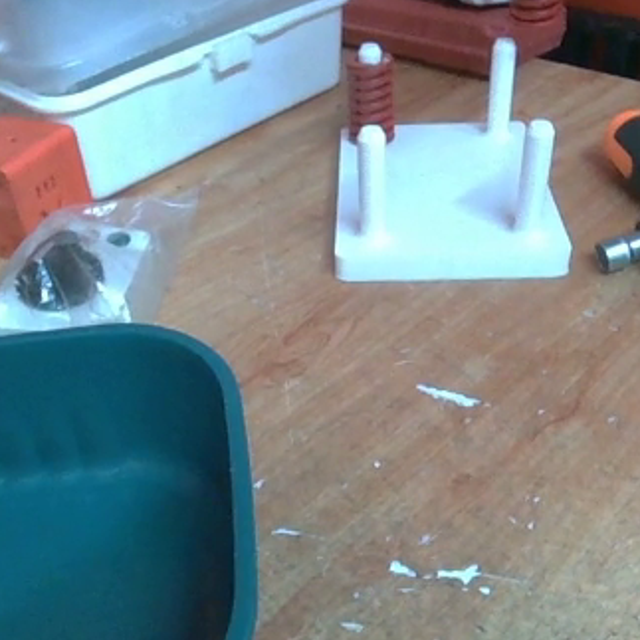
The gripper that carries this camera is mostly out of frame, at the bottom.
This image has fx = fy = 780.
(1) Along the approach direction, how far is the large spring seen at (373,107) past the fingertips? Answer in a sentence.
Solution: In the gripper's forward direction, the gap from the tips to the large spring seen at (373,107) measures 419 mm.
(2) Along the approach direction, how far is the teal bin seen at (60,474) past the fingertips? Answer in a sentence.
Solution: In the gripper's forward direction, the gap from the tips to the teal bin seen at (60,474) measures 177 mm.
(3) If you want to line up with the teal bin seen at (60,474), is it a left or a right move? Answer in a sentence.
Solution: To center on the teal bin seen at (60,474), the arm must translate left.
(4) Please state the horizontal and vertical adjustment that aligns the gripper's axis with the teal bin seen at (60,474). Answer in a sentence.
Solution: To line the gripper up with the teal bin seen at (60,474) in its own frame, it should move 98 mm to the left and 106 mm down.
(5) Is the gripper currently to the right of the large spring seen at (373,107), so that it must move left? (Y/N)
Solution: N
